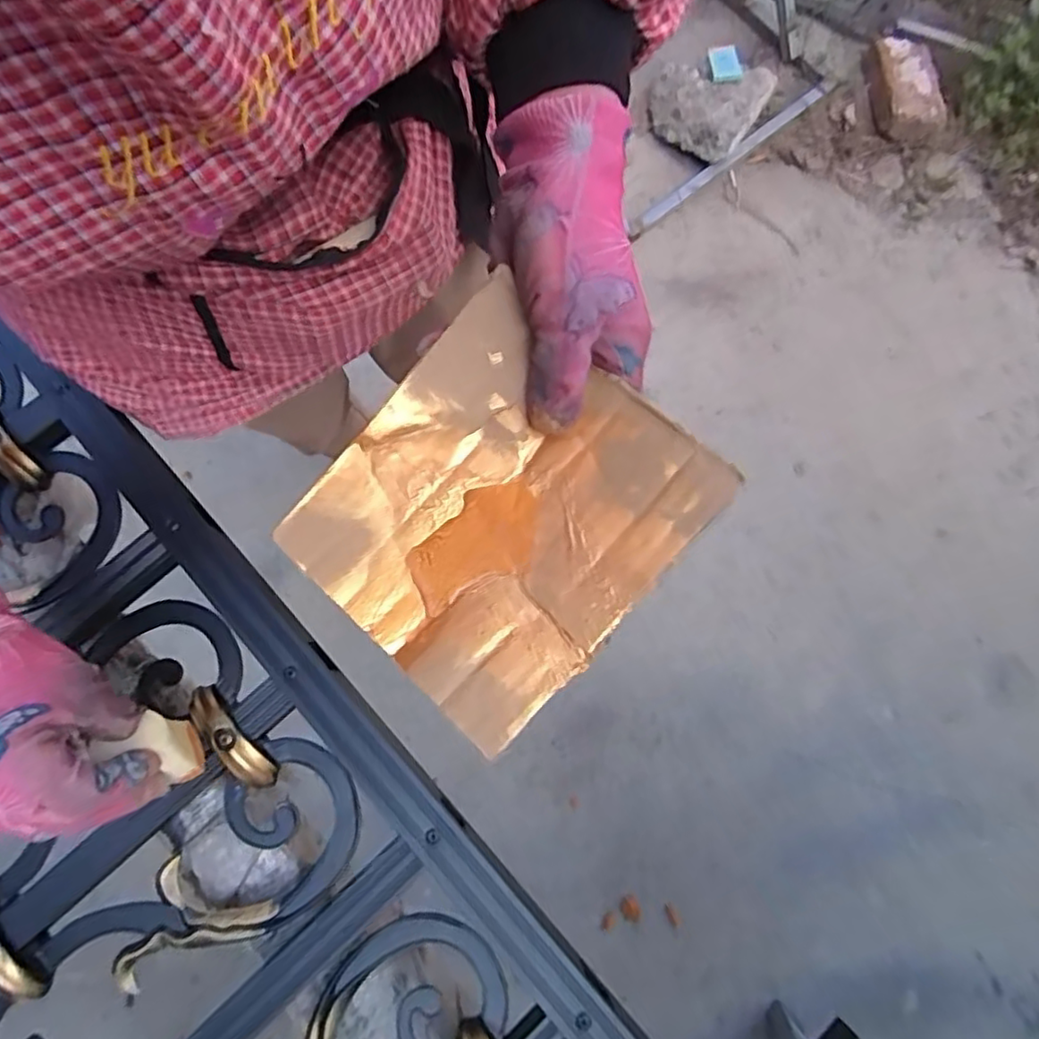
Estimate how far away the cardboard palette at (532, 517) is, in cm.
27.4
